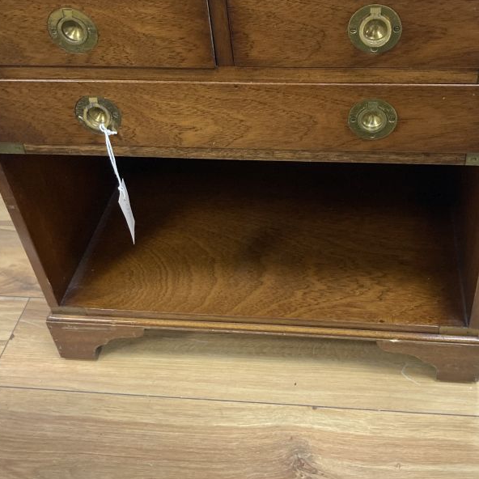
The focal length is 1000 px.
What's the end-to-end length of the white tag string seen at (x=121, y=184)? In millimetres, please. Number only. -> 136
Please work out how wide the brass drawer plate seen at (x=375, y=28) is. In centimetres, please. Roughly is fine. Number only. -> 5
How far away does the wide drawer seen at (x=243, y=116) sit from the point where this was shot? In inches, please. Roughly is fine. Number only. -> 40
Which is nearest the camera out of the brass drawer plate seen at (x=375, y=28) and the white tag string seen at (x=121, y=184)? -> brass drawer plate
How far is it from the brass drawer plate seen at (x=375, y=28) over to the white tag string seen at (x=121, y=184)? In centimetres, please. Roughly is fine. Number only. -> 34
